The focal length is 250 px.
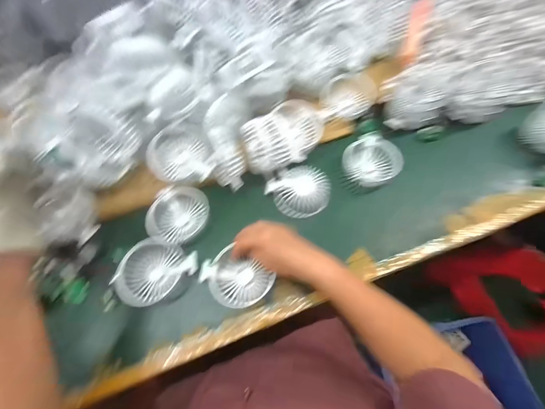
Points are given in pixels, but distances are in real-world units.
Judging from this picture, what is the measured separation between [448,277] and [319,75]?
1.04 metres

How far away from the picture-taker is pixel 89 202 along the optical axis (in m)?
0.39

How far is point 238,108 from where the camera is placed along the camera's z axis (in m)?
0.43

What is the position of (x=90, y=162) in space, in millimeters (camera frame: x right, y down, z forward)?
(-285, -66, 392)

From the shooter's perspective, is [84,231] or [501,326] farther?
[501,326]

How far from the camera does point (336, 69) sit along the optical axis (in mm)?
496

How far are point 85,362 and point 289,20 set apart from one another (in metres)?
0.70

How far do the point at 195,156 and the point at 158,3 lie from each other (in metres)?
0.28

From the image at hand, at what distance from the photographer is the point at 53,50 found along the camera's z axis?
21.96 inches

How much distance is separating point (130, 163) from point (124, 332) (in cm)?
26.2

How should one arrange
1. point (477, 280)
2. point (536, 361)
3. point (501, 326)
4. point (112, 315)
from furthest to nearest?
point (477, 280), point (501, 326), point (536, 361), point (112, 315)

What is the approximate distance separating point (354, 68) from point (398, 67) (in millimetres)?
96

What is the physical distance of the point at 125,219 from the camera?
0.42m

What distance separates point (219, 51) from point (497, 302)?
1.16 metres

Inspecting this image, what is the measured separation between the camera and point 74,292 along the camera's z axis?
366 millimetres

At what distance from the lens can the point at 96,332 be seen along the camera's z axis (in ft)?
1.15

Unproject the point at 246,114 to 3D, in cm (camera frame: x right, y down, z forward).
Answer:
(-4.7, -16.3, 45.3)

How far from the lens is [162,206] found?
411 millimetres

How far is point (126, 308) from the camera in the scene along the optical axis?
0.37 m

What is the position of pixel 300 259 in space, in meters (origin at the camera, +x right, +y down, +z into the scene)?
(0.036, 0.071, 0.327)

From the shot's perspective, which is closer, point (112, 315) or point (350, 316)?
point (350, 316)

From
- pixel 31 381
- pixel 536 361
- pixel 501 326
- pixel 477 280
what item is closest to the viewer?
pixel 31 381

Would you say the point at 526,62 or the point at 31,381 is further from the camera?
the point at 526,62
